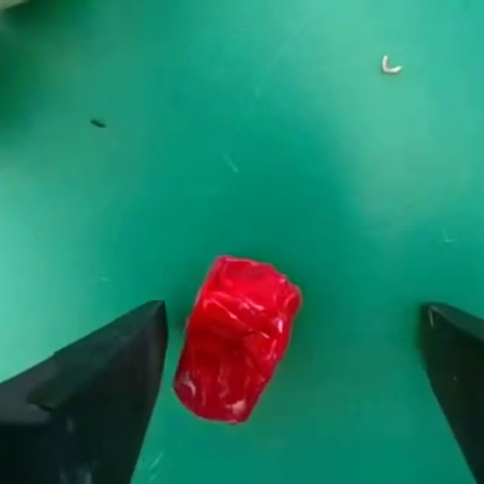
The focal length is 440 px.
[INFO] the small red pepper at <235, 338> left or right of hand: left
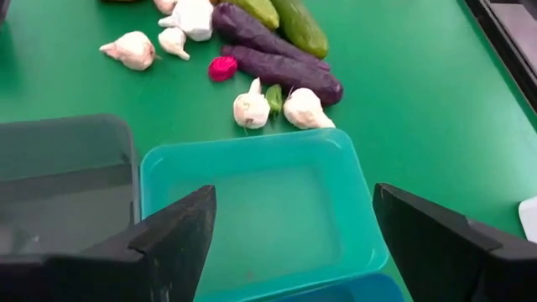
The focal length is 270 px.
[INFO] the empty teal-blue translucent plastic bin at <261, 209> left or right of hand: left
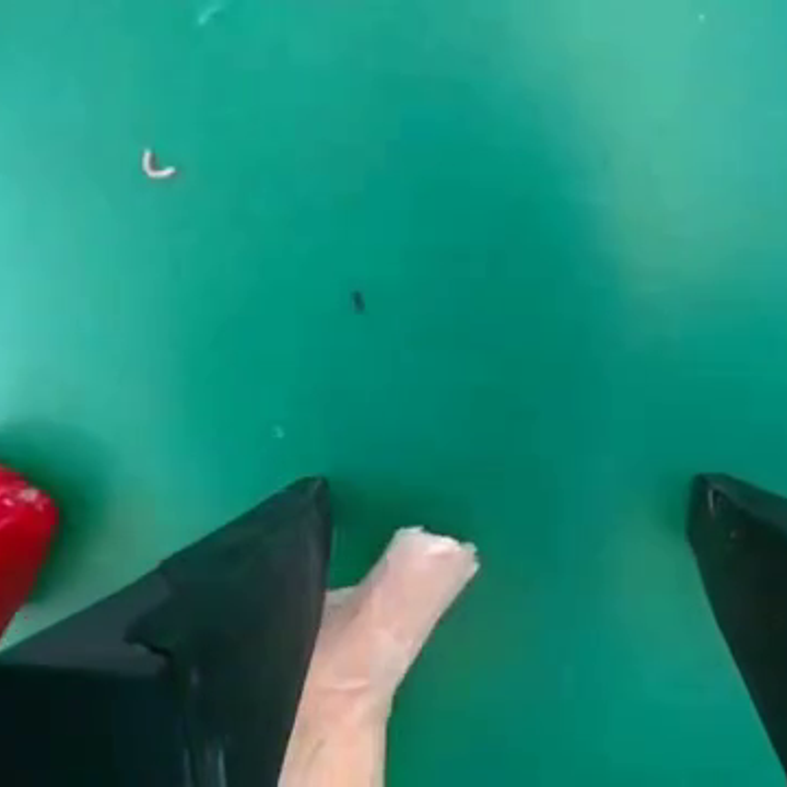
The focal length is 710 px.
[INFO] the white garlic at <383, 624> left or right of hand: left
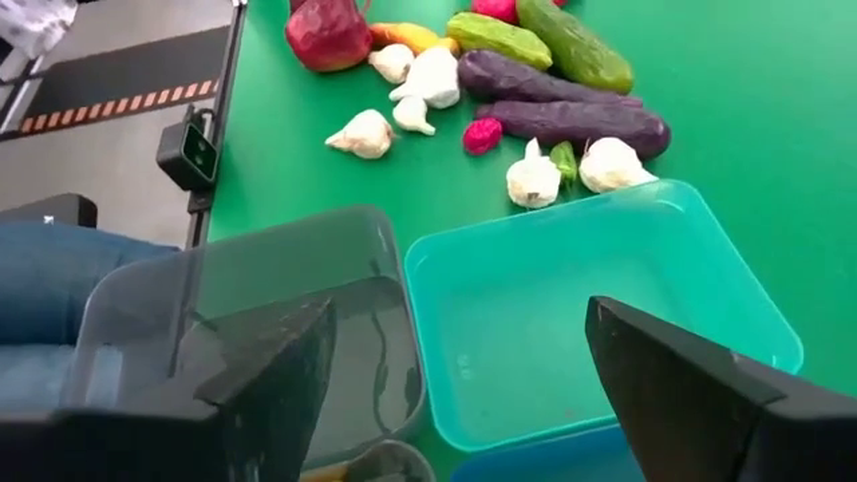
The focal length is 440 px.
[INFO] the teal bin at <536, 315> left or right of hand: right
